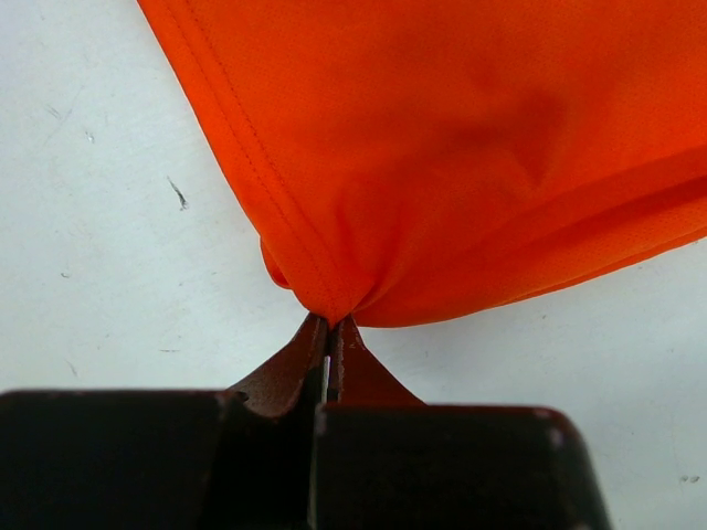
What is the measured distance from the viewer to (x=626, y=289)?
181 millimetres

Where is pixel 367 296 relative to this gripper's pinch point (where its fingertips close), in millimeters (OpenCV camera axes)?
(12, -6, 21)

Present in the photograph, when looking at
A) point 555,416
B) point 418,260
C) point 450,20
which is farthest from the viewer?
point 418,260

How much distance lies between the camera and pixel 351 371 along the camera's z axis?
0.091 metres

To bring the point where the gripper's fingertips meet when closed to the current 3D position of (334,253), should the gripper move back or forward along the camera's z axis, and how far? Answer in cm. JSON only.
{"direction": "forward", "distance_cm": 1.9}

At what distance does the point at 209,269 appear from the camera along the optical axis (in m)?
0.189

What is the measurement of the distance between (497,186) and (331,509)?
0.490ft

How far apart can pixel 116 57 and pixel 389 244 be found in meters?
0.123

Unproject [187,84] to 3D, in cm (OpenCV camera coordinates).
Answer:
(-6.0, -6.7, 15.7)

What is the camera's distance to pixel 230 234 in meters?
0.182

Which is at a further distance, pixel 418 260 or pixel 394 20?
pixel 418 260

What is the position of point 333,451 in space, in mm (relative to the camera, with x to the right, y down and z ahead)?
(-1, 13, 32)

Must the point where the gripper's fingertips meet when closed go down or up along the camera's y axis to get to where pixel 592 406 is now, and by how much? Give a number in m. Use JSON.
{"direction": "down", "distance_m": 0.049}

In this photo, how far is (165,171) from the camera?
0.173 metres

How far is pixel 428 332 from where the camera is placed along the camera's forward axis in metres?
0.194

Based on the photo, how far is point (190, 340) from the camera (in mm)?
203

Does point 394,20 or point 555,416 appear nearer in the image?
point 555,416

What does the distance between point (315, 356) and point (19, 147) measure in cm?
16.1

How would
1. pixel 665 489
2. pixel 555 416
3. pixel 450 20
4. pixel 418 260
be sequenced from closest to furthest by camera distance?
pixel 555 416 → pixel 450 20 → pixel 418 260 → pixel 665 489

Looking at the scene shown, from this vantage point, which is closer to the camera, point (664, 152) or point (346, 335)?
point (346, 335)

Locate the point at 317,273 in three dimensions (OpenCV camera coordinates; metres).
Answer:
(-0.013, 0.002, 0.166)

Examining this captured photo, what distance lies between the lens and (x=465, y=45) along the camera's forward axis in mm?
145

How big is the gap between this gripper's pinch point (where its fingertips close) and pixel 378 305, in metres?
0.029

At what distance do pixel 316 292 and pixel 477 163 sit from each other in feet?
0.251

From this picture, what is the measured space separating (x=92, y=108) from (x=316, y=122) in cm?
8.8

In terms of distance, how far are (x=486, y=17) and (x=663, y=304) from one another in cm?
13.8

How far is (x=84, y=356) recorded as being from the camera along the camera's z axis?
0.689 ft
